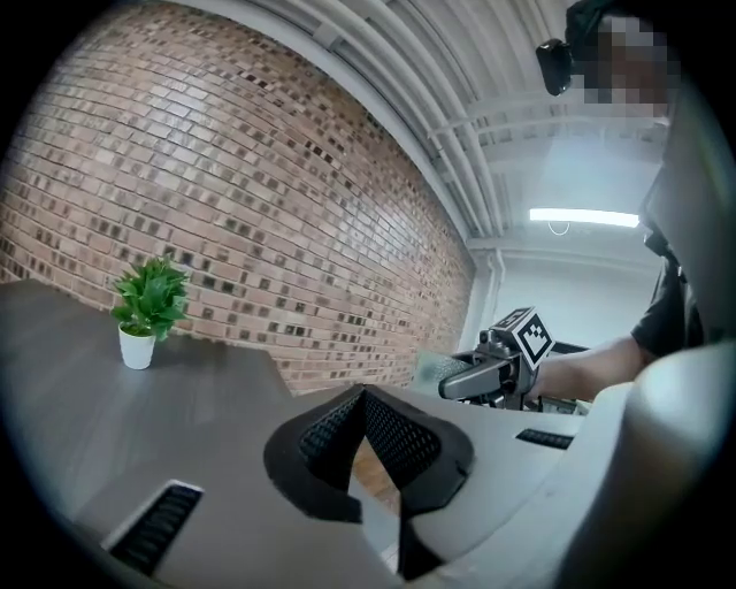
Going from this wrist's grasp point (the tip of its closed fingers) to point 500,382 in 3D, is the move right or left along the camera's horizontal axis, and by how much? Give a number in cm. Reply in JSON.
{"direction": "right", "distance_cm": 15.9}

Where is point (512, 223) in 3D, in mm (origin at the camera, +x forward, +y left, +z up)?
(2058, -2192, 1046)

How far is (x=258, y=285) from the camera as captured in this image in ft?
2.180

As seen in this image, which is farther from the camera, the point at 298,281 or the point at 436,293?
the point at 436,293

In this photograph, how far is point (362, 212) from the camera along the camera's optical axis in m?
0.983

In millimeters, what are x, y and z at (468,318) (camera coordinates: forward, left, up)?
(2692, -1732, -429)

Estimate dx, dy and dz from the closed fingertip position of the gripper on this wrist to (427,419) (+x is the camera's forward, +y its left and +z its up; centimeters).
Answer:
(-5.4, -1.5, 0.5)

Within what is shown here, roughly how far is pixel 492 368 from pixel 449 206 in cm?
209.5

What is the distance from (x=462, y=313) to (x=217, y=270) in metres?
2.962

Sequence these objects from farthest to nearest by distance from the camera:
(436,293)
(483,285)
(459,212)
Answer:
(483,285), (459,212), (436,293)

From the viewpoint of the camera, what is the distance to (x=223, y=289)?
570 millimetres

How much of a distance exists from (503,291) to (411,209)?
6.964ft

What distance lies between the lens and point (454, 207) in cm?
189.4

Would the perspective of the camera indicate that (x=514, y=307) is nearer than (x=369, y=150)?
No

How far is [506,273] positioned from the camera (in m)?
2.320

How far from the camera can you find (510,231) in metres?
1.902

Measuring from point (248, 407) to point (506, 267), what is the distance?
3.307 meters

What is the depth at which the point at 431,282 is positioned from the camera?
1.683 metres

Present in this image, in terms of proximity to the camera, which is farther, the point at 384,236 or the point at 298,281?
the point at 384,236

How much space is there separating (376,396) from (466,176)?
1.910 m

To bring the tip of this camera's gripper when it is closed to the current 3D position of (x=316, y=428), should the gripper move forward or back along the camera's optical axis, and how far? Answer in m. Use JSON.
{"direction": "back", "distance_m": 0.051}

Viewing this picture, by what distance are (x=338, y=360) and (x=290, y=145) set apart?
1.190 metres

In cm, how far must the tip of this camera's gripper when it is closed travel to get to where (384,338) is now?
121.9

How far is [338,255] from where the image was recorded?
91.5cm

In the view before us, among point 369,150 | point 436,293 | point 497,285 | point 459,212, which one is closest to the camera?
point 369,150

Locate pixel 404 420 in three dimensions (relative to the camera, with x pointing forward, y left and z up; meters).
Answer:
(0.061, -0.015, -0.053)

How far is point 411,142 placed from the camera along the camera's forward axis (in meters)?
1.193
